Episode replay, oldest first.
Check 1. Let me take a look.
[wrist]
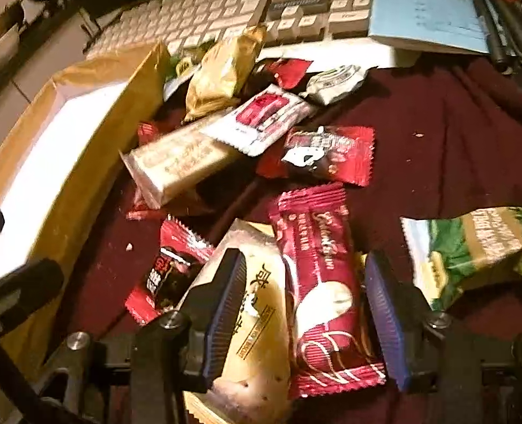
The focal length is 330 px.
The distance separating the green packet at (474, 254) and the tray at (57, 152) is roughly 382 mm.
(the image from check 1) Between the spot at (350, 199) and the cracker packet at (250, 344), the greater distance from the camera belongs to the spot at (350, 199).
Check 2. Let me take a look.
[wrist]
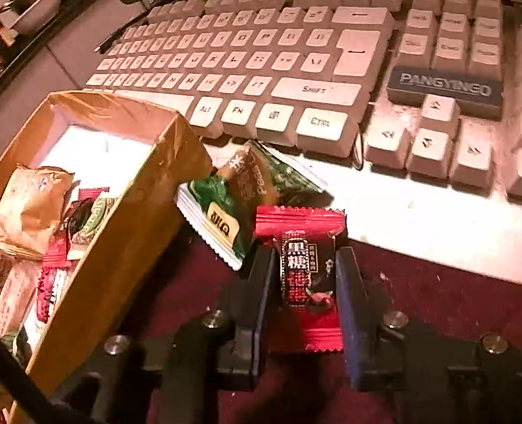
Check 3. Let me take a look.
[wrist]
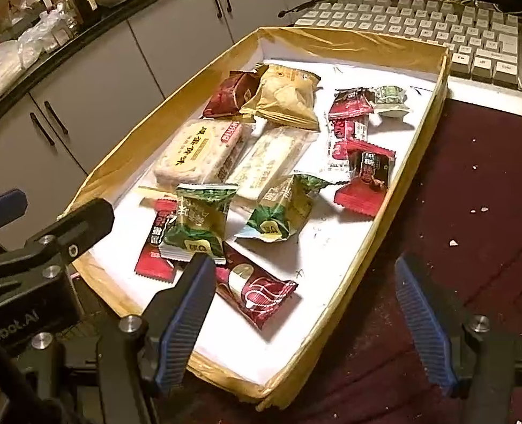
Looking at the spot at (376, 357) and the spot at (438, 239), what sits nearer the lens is the spot at (376, 357).
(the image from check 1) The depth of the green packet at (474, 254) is 102 mm.
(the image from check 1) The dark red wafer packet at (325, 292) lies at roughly 116 mm from the camera.
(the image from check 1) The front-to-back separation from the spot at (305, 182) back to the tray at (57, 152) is 136 mm.
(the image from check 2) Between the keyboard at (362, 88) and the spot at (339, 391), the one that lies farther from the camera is the keyboard at (362, 88).
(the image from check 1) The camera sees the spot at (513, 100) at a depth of 137 mm.
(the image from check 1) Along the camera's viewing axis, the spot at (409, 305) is 84 mm out.
